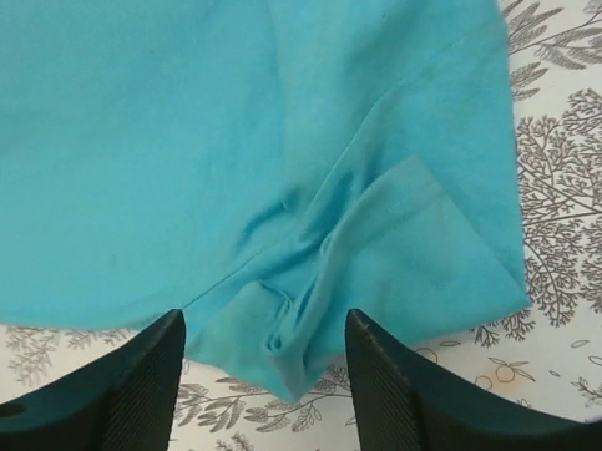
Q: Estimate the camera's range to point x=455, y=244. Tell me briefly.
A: Point x=455, y=244 is at a depth of 7 inches.
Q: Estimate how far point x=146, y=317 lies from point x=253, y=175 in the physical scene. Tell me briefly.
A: distance from point x=253, y=175 to point x=146, y=317 is roughly 4 inches
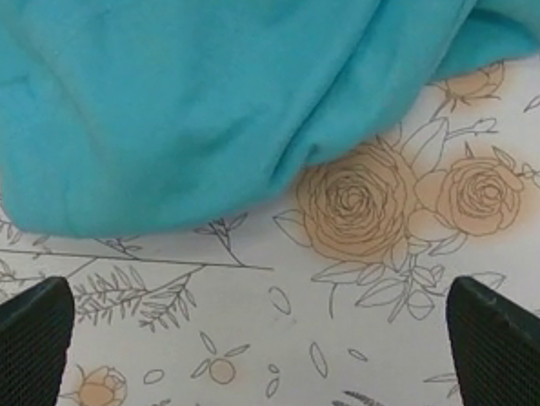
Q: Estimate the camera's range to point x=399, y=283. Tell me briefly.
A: Point x=399, y=283 is at a depth of 10 inches.
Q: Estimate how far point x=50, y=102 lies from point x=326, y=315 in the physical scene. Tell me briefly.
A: distance from point x=326, y=315 to point x=50, y=102 is roughly 5 inches
